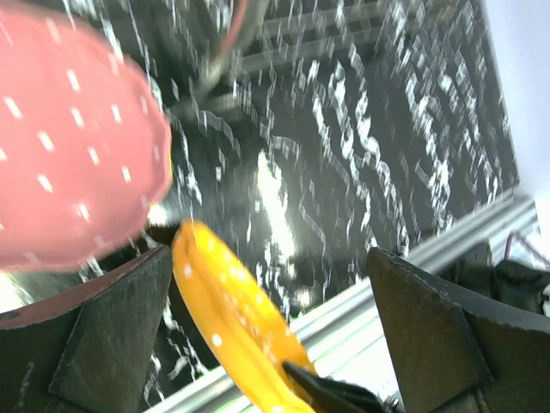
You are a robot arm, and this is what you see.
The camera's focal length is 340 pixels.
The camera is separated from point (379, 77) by 49.0 cm.
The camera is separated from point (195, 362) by 34.3 cm.
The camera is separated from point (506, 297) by 45.9 cm.
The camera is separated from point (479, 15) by 63.0 cm.
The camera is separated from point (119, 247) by 31.0 cm.
